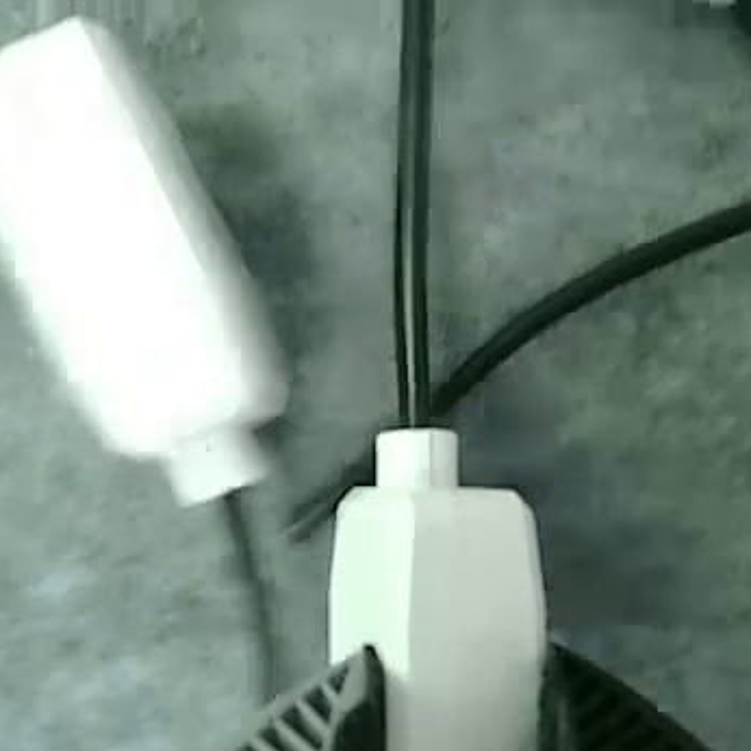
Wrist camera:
Looking at the plug at (x=150, y=320), how wide is it? ~1.0 in.
Estimate the distance between the camera and the plug at (x=150, y=320). ~4.4 in.
